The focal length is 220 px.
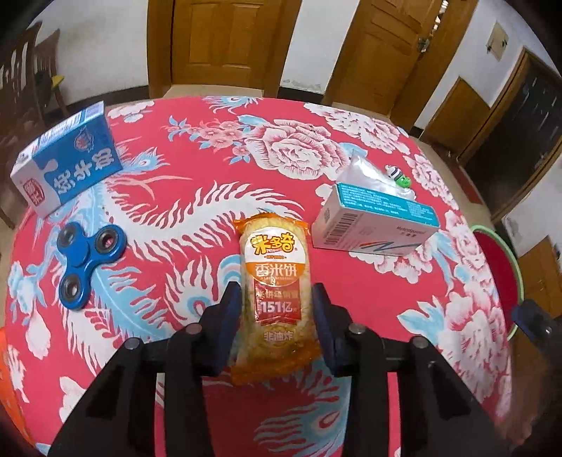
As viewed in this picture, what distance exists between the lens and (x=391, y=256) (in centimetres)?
16.7

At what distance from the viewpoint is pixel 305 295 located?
0.115m

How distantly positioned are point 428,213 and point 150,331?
203 millimetres

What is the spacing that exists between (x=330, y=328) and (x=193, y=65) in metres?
1.933

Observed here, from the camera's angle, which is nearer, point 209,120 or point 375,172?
point 375,172

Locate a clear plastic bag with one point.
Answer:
(372,172)

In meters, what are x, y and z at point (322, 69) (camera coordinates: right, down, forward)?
(0.316, -1.179, 1.207)

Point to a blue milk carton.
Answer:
(67, 158)

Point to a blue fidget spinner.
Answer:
(84, 260)

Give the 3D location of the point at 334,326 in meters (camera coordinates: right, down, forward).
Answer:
(0.023, 0.039, 0.081)

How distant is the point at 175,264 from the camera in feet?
0.420

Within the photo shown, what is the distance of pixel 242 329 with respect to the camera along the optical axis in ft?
0.356

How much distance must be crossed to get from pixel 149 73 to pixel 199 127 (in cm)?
155.4

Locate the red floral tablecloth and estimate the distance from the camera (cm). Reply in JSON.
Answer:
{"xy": [211, 169], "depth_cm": 17.7}

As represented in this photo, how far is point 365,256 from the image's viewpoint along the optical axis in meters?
0.161

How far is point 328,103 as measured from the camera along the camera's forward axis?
4.850 feet

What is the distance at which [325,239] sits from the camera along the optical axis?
0.143 meters

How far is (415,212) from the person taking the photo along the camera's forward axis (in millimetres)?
128

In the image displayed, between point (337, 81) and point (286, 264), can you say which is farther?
point (337, 81)

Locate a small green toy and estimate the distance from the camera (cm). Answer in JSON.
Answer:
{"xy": [399, 176], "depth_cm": 20.2}

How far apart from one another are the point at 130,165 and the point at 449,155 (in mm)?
2658

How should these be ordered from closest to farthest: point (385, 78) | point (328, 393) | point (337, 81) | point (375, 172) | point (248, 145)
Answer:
point (328, 393)
point (375, 172)
point (248, 145)
point (337, 81)
point (385, 78)

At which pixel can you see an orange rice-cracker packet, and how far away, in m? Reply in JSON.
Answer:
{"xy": [276, 295], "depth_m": 0.111}
